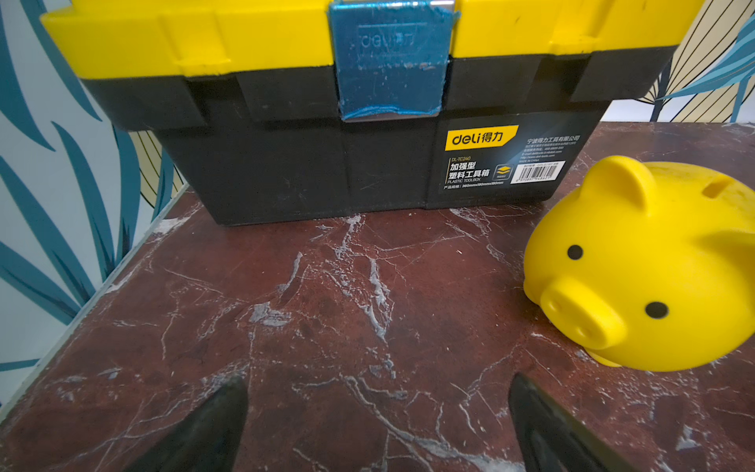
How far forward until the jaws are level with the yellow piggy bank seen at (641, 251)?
About 3.9 cm.
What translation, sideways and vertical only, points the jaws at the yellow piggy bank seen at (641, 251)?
Right by 11.7 cm and up by 2.9 cm.
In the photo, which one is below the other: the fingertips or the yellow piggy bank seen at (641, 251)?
The fingertips.
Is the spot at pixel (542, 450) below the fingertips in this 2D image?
Yes.
